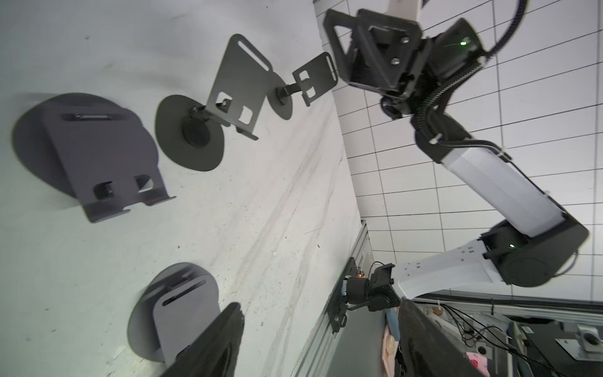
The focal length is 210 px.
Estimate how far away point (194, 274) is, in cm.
23.6
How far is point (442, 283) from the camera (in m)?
0.42
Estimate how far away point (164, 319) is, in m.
0.19
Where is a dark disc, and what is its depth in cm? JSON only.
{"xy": [189, 138], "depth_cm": 24.7}
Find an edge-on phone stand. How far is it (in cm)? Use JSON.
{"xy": [84, 144], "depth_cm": 16.0}
